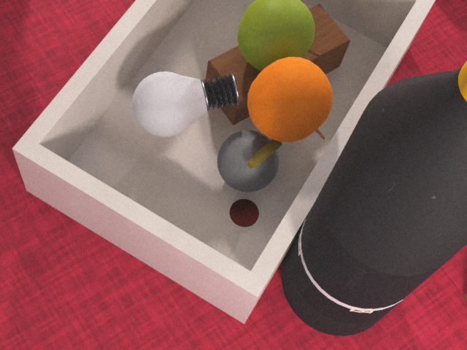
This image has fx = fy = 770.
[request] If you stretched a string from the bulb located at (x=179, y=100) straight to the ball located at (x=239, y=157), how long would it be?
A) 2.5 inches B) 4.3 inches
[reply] A
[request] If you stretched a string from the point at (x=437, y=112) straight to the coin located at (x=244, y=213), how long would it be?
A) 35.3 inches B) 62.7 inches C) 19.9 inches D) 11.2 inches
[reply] D
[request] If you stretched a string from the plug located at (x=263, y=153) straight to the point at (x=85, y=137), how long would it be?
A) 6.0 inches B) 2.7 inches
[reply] A
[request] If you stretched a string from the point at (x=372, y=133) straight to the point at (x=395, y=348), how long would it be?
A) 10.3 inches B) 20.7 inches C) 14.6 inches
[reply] A
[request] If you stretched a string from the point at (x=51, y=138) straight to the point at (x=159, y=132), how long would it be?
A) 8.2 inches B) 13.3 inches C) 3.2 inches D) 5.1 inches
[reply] C
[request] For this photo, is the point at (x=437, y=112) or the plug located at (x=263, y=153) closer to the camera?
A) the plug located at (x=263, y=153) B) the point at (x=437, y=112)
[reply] B
